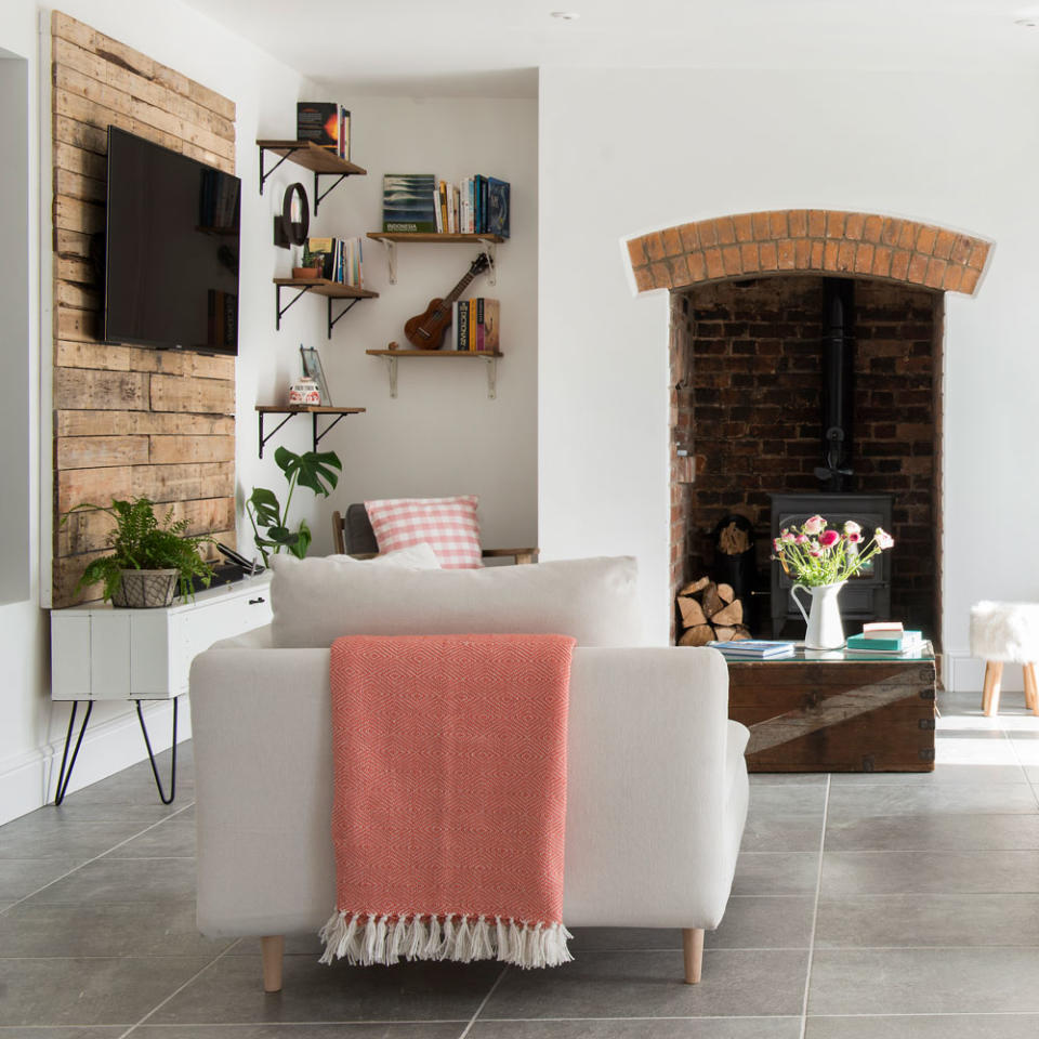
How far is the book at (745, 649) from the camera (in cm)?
449.6
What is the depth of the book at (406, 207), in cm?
638.7
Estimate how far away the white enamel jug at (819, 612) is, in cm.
459.0
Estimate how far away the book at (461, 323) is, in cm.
639.8
